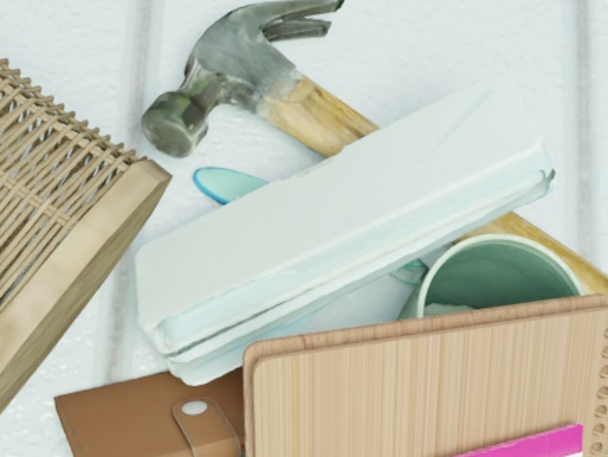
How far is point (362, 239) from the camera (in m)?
0.552
